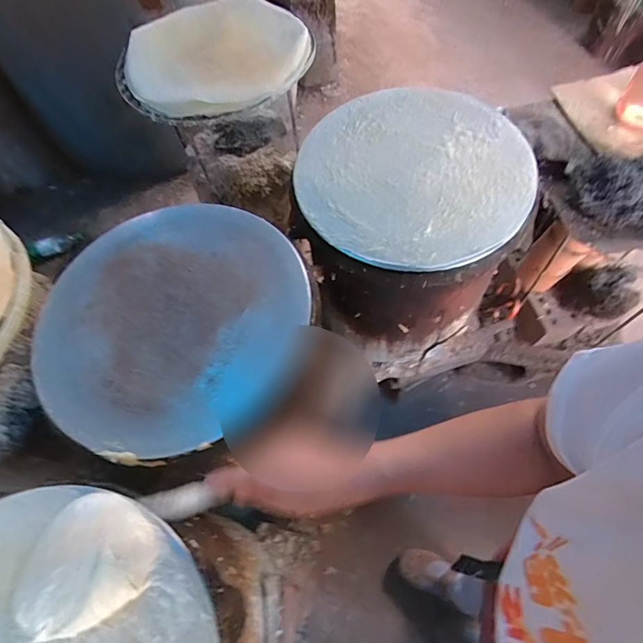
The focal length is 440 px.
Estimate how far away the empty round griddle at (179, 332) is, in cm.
58.7
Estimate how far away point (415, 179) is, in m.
0.669
